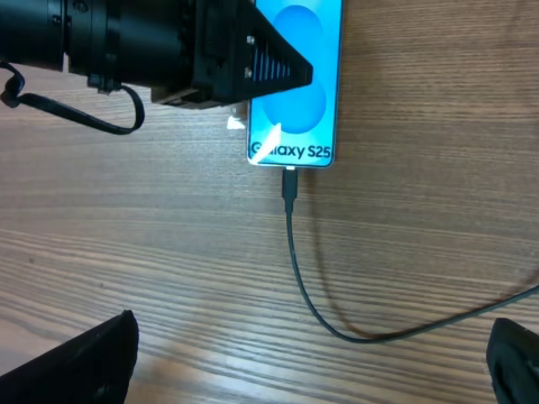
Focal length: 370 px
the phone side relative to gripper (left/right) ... left
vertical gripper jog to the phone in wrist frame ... 1.4 centimeters up
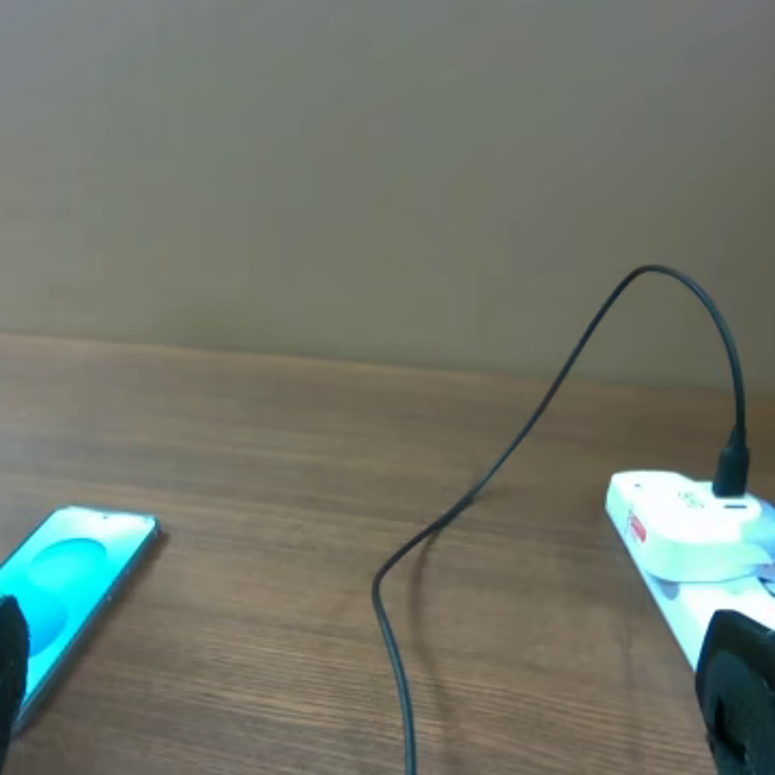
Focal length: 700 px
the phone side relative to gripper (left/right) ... left
